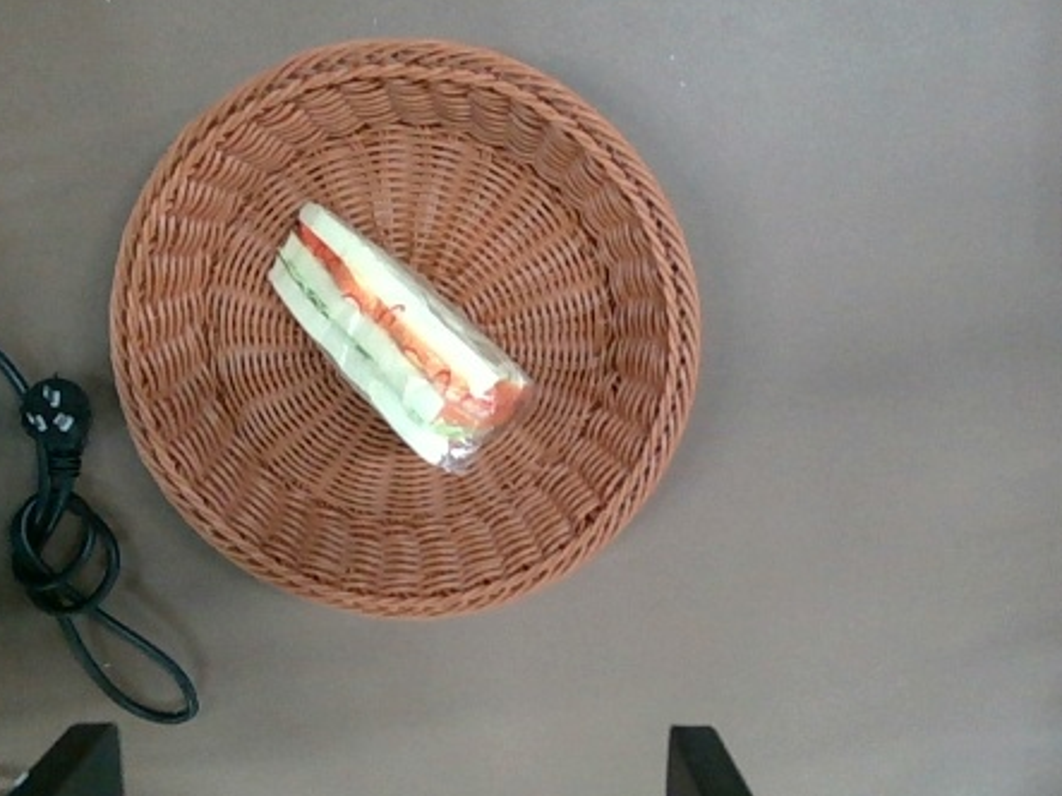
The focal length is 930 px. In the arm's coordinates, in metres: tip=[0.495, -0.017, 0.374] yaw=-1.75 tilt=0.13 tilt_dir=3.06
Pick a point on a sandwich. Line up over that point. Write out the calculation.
Sandwich: pixel (401, 341)
Spot straight below the gripper: (432, 397)
Gap right in the picture ≈ -0.014 m
Gap up in the picture ≈ 0.021 m
Picture right, in the arm's axes = (cos(yaw), sin(yaw)) = (cos(-1.75), sin(-1.75)) = (-0.178, -0.984)
Picture up, in the arm's axes = (-sin(yaw), cos(yaw)) = (0.984, -0.178)
Move = gap right × picture right + gap up × picture up = -0.014 × (-0.178, -0.984) + 0.021 × (0.984, -0.178) = (0.023, 0.010) m
New position = tip + move = (0.495, -0.017) + (0.023, 0.010) = (0.518, -0.007) m
Distance to move = √(0.023² + 0.010²) = 0.025 m
Lined up to begin with (within 0.02 m)? 0.025 ≥ 0.02, so no
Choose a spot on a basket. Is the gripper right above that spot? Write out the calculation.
Basket: pixel (228, 466)
Spot straight below the gripper: (432, 397)
Gap right in the picture ≈ -0.116 m
Gap up in the picture ≈ -0.063 m
Picture right, in the arm's axes = (cos(yaw), sin(yaw)) = (cos(-1.75), sin(-1.75)) = (-0.178, -0.984)
Picture up, in the arm's axes = (-sin(yaw), cos(yaw)) = (0.984, -0.178)
Move = gap right × picture right + gap up × picture up = -0.116 × (-0.178, -0.984) + (-0.063) × (0.984, -0.178) = (-0.041, 0.125) m
New position = tip + move = (0.495, -0.017) + (-0.041, 0.125) = (0.454, 0.108) m
Distance to move = √((-0.041)² + 0.125²) = 0.132 m
Lined up (within 0.02 m)? 0.132 ≥ 0.02, so no
